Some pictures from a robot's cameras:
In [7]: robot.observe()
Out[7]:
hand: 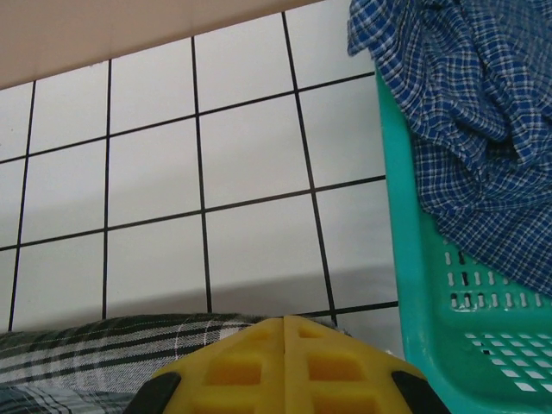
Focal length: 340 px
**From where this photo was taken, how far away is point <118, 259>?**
Approx. 312 mm

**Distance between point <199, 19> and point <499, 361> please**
Approx. 382 mm

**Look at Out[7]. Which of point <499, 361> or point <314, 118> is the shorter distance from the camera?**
Point <499, 361>

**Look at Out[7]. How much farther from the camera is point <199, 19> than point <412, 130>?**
Approx. 175 mm

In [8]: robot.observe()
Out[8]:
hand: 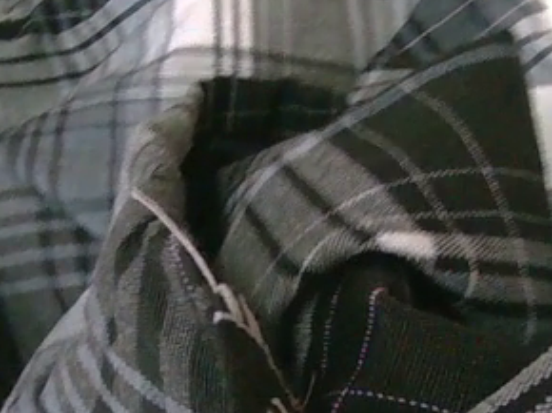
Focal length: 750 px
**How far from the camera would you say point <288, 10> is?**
Approx. 231 mm

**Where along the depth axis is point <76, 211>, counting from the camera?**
Approx. 219 mm

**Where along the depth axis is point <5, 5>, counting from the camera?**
Approx. 273 mm

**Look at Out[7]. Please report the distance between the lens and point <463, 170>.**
Approx. 192 mm

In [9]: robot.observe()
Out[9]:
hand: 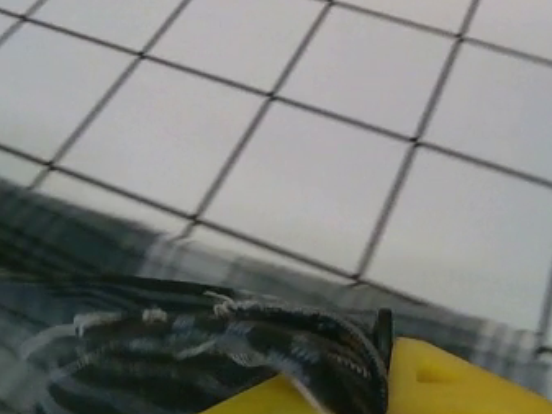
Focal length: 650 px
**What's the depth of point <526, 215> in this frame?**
Approx. 362 mm

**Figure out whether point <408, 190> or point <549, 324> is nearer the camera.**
Point <549, 324>

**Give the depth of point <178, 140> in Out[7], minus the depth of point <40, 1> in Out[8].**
62 mm

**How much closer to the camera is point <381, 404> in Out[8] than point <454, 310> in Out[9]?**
251 mm

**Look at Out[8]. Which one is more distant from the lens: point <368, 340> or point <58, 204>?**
Point <58, 204>

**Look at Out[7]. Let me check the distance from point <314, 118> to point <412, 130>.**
Approx. 143 mm

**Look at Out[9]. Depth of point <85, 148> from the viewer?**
Approx. 416 mm

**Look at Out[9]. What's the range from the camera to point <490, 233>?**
Approx. 359 mm

